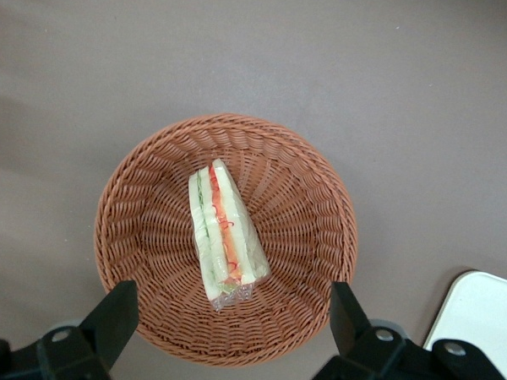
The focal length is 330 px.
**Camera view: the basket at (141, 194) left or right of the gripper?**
Left!

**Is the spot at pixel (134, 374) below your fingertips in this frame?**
Yes.

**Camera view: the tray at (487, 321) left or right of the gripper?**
Right!

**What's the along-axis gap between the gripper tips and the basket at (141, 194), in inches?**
Roughly 8.8 inches ahead of the tips.

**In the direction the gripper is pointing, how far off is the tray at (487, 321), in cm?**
The tray at (487, 321) is 24.4 centimetres ahead.

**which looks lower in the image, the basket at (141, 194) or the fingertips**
The fingertips are lower in the image.

